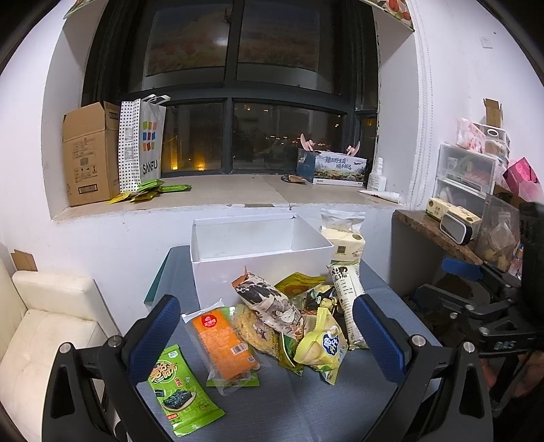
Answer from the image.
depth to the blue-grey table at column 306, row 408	22.1 cm.
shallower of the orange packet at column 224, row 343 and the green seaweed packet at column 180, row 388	The green seaweed packet.
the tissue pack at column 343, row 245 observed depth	56.4 cm.
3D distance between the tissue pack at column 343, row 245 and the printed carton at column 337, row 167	54.0 cm.
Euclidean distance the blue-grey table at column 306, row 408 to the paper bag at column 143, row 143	101.6 cm.
